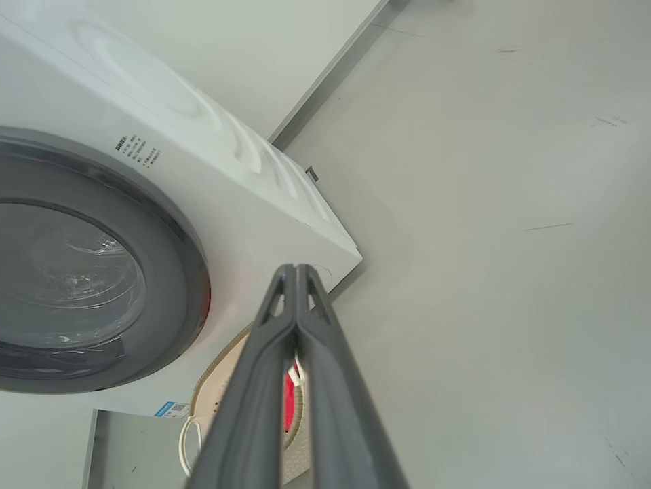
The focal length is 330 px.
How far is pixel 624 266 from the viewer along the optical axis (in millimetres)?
413

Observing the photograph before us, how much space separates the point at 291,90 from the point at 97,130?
29.24 inches

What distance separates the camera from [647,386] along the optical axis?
0.341 metres

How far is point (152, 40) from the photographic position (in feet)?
2.791

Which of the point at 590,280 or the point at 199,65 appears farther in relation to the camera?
the point at 199,65

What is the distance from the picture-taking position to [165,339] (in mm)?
529

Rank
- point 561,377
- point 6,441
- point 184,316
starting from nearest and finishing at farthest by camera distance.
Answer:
1. point 561,377
2. point 184,316
3. point 6,441

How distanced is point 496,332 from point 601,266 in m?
0.143

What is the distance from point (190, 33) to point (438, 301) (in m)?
0.909

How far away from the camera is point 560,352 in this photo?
408mm

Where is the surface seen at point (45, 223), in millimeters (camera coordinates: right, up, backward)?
(-397, 32, -420)

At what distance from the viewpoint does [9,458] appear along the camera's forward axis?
32.14 inches

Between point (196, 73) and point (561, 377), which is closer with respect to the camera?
point (561, 377)

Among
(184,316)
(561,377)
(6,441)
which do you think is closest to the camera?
(561,377)

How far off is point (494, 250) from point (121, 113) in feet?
1.815

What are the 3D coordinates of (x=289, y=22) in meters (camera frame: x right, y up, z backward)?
(-0.101, 0.607, -0.928)

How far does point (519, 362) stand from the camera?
430 mm

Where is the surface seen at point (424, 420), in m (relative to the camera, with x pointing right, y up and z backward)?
(0.140, -0.248, -0.466)

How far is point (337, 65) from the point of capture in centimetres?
103.2

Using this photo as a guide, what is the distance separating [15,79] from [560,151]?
2.410 feet

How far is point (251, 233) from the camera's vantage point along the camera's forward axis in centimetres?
50.8

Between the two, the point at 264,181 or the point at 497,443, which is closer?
the point at 497,443

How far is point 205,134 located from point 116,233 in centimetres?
21.1
